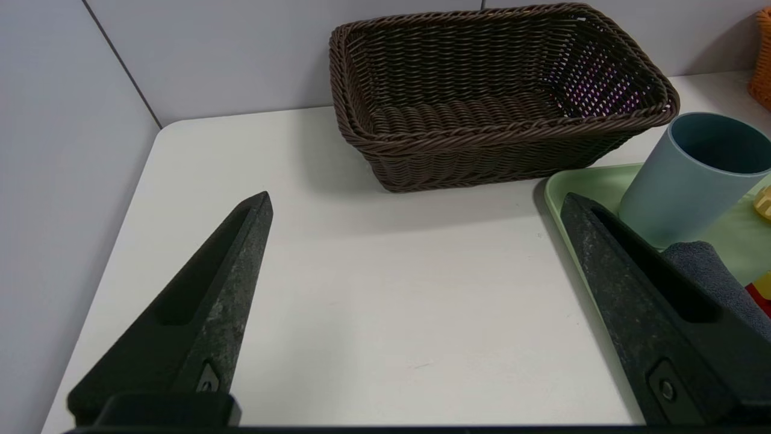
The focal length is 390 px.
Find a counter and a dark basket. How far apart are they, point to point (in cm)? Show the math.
Counter: pixel (361, 289), depth ≈ 33.7 cm
Dark basket: pixel (500, 90), depth ≈ 48.0 cm
Gap across the image ≈ 27.3 cm
Depth gap = 48.0 - 33.7 = 14.3 cm
Distance = √(gap across the image² + depth gap²) = √(27.3² + 14.3²) = 30.8 cm
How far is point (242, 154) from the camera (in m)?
0.449
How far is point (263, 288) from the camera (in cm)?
34.1
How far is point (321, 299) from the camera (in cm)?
33.2
